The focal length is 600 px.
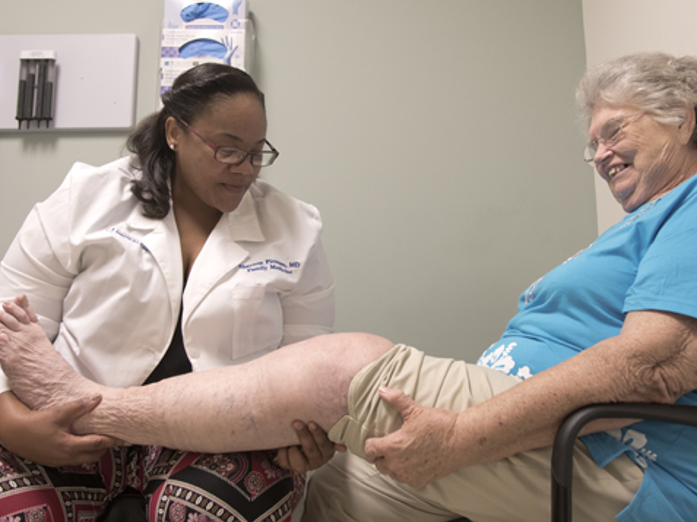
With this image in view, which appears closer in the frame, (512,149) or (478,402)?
(478,402)

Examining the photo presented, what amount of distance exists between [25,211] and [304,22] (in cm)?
113

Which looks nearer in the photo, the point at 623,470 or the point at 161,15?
the point at 623,470

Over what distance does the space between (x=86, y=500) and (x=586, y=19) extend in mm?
2046

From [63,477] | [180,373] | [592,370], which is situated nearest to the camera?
[592,370]

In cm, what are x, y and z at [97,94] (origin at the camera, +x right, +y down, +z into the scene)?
(-84, -55, 204)

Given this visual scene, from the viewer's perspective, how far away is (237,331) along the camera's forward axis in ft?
4.23

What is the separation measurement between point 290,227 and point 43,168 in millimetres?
1085

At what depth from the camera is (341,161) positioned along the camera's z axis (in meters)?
2.03

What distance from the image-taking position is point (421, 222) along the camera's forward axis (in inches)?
78.7

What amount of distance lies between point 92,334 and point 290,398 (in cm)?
52

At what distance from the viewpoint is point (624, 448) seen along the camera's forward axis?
91cm

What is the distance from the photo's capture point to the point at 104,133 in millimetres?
2058

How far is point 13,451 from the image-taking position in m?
1.03

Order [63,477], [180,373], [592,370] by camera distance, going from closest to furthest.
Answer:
1. [592,370]
2. [63,477]
3. [180,373]

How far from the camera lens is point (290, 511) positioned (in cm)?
105

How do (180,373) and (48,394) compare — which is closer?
(48,394)

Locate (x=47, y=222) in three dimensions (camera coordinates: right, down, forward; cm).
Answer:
(-64, -8, 129)

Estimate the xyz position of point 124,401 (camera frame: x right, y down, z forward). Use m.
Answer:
(-0.39, 0.24, 1.05)

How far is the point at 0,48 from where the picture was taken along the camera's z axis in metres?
2.08

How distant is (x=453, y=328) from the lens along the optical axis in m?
1.97

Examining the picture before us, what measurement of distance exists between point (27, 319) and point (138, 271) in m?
0.23

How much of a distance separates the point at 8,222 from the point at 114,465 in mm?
1212
